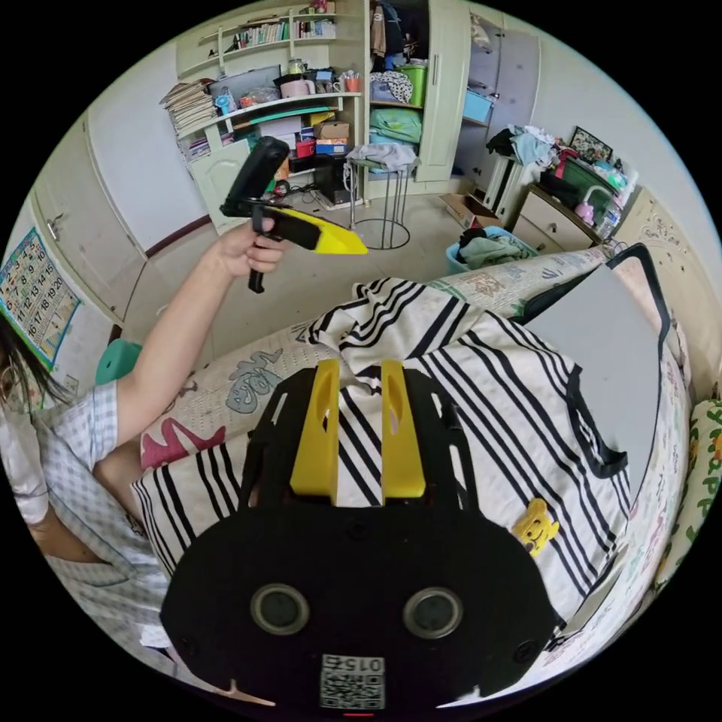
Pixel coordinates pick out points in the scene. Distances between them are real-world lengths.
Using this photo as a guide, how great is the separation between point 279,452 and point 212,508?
0.202m

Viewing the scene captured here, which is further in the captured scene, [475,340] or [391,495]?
[475,340]

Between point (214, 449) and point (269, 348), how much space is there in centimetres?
14.7

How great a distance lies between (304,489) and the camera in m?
0.058

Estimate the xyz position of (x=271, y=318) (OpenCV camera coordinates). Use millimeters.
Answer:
(-423, -225, 912)

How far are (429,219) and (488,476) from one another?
1.683 m

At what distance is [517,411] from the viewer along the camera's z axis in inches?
8.51

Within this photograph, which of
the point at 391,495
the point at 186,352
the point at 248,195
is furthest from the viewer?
the point at 186,352

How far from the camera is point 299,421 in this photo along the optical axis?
3.14 inches

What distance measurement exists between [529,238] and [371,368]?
1.550m

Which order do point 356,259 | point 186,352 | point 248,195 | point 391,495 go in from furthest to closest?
point 356,259, point 186,352, point 248,195, point 391,495

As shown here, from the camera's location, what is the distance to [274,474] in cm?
6.1

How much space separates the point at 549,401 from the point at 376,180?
1.879 metres

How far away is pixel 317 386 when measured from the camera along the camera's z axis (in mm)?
96

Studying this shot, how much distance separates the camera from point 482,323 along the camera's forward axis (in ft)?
0.894

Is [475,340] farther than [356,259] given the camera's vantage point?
No

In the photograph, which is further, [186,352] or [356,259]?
[356,259]

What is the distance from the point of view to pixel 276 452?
0.068m

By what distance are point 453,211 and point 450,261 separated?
1.058 m

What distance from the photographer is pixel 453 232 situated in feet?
4.031

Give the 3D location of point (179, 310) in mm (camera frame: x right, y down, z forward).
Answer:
(-229, -71, 200)

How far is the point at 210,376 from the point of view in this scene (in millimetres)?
248

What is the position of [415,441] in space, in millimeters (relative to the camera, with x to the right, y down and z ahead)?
(19, 27, 72)
